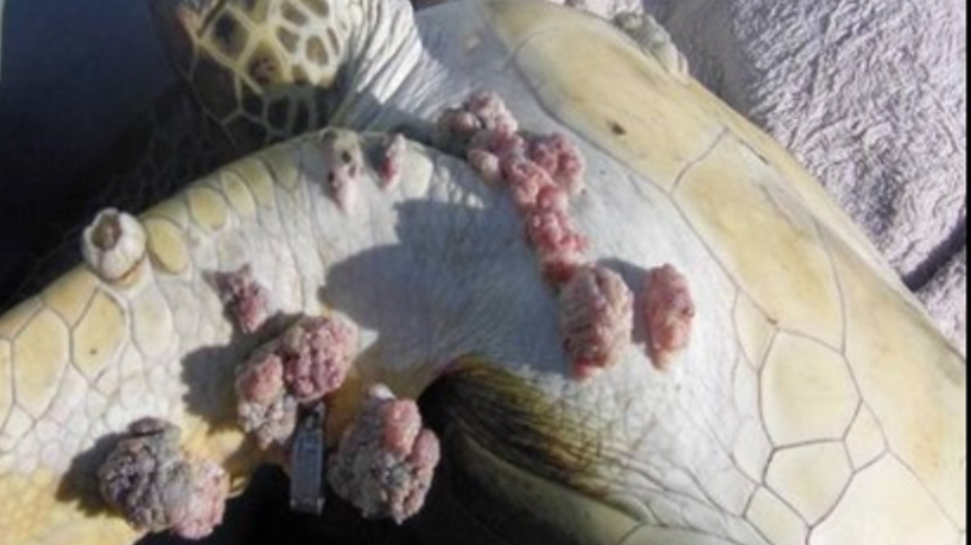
Along its longest axis, the metal flipper tag measures 3 centimeters.
The pink tumor @ (385, 457) measures 3 centimeters across.
Measured from the camera, the metal flipper tag is 52 centimeters away.
